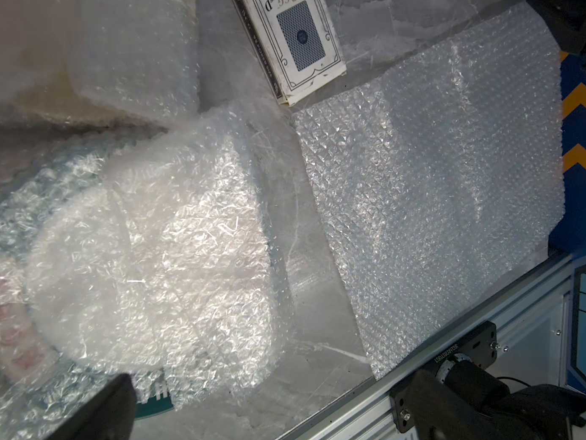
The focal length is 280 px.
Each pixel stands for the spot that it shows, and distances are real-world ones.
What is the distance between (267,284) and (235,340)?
0.160ft

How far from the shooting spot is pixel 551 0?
0.32 meters

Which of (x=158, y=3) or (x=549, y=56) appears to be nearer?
(x=158, y=3)

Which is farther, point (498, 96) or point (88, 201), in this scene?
point (498, 96)

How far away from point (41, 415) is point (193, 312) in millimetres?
114

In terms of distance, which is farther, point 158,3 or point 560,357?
point 560,357

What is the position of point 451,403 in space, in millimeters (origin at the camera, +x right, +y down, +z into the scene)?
(44, 48, 81)

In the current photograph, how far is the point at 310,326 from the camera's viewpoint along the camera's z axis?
11.86 inches

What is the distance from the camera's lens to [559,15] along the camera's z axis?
1.016 ft

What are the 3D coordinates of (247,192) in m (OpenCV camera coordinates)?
(-0.034, -0.018, 0.204)

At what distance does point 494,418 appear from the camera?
326mm

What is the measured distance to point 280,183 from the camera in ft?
0.85

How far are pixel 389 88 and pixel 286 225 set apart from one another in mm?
158

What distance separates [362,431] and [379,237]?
0.24 m

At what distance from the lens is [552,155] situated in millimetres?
427

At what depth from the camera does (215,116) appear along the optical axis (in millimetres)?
178

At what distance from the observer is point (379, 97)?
0.28m

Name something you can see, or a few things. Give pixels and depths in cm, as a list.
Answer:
- blue printed panel (291, 34): 22.2 cm
